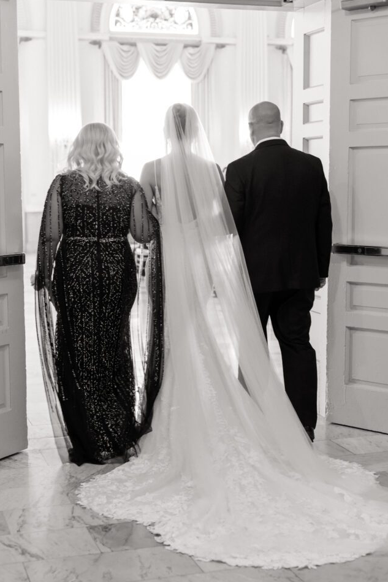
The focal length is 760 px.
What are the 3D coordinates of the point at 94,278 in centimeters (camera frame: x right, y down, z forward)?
(-49, -6, 373)

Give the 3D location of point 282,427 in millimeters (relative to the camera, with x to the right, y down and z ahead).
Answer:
(379, 587, 3267)

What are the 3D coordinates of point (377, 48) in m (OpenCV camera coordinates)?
(0.98, -1.29, 4.03)

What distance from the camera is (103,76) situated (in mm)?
13706

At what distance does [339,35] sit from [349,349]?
5.68ft

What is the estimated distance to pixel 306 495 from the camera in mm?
2982

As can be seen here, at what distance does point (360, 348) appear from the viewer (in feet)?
14.0

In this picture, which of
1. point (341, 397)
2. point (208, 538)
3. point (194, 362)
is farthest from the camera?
point (341, 397)

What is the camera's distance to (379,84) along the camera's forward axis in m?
4.02

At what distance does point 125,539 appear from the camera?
2.83 meters

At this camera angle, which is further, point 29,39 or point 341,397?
point 29,39

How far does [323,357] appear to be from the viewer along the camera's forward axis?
440 cm

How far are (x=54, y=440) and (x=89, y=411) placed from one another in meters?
0.56

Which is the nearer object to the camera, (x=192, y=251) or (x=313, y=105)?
(x=192, y=251)

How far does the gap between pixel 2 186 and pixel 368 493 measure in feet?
7.25

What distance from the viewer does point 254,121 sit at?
381 cm

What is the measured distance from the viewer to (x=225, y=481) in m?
3.07

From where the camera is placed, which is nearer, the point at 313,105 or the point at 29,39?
the point at 313,105

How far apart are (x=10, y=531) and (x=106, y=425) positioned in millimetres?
895

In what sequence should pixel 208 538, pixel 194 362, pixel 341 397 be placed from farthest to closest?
1. pixel 341 397
2. pixel 194 362
3. pixel 208 538

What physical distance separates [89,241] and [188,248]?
1.74ft

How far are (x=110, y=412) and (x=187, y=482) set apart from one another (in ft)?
2.41

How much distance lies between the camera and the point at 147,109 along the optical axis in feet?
46.4
